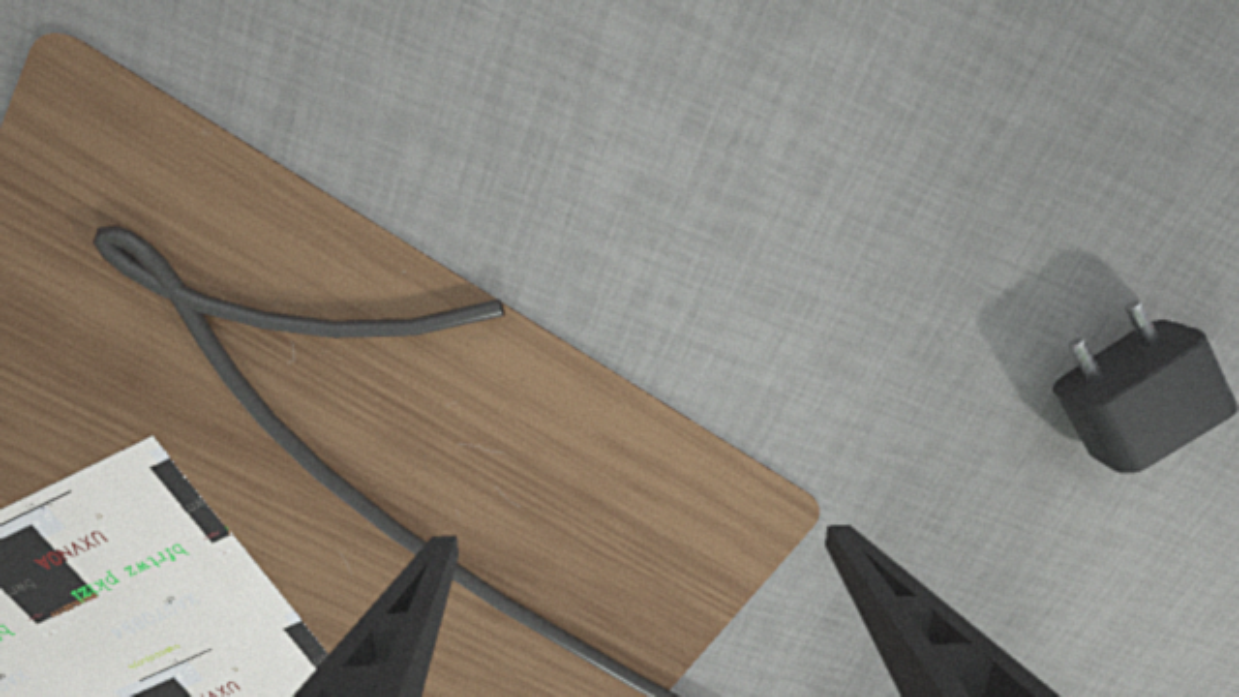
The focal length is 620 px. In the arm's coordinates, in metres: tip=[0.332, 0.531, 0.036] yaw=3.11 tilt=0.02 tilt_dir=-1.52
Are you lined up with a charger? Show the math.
Charger: pixel (1145, 393)
Spot straight below the gripper: (622, 383)
Error right in the picture ~ 0.155 m
Error up in the picture ~ 0.002 m
Picture right, in the arm's axes = (cos(yaw), sin(yaw)) = (cos(3.11), sin(3.11)) = (-1.000, 0.032)
Picture up, in the arm's axes = (-sin(yaw), cos(yaw)) = (-0.032, -1.000)
Move = error right * picture right + error up * picture up = 0.155 * (-1.000, 0.032) + 0.002 * (-0.032, -1.000) = (-0.155, 0.003) m
Target = tip + move = (0.332, 0.531) + (-0.155, 0.003) = (0.177, 0.534) m
Length of the move = sqrt((-0.155)**2 + 0.003**2) = 0.155 m
Lined up (within 0.02 m)? 0.155 >= 0.02, so no
